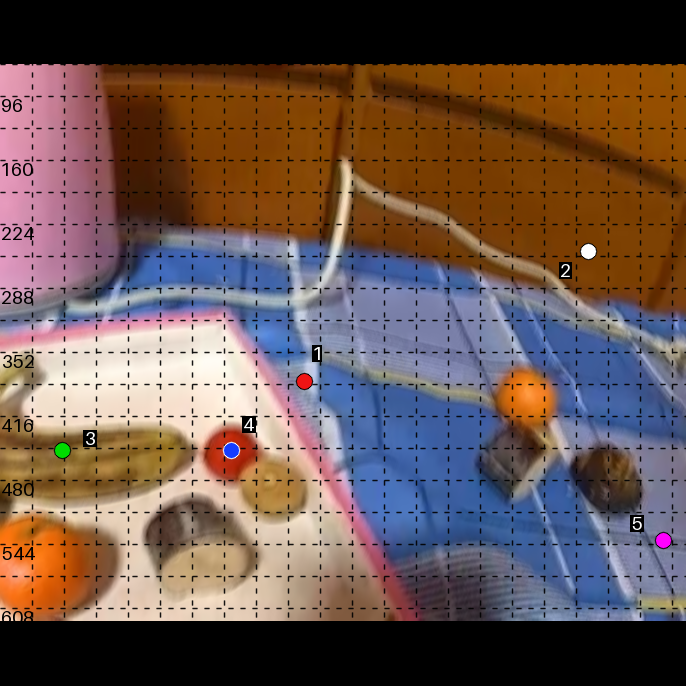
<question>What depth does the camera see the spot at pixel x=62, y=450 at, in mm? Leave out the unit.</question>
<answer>219</answer>
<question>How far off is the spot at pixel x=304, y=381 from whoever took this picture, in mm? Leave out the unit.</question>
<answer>342</answer>
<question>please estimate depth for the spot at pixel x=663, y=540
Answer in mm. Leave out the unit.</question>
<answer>313</answer>
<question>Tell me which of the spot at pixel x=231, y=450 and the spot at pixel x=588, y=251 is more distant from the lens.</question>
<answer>spot at pixel x=588, y=251</answer>
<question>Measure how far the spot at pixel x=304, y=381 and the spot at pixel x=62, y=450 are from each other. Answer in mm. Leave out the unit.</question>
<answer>155</answer>
